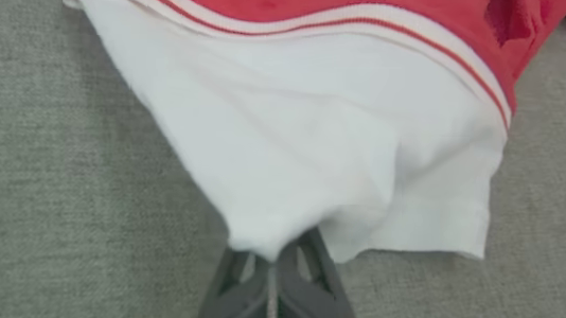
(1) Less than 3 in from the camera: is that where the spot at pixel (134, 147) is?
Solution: No.
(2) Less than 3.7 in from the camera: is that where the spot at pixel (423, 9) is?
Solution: No.
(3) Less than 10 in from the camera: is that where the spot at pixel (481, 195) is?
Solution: Yes.
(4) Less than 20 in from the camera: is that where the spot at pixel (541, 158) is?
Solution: Yes.
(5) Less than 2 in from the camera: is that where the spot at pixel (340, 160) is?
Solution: No.
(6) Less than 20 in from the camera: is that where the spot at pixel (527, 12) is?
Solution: Yes.
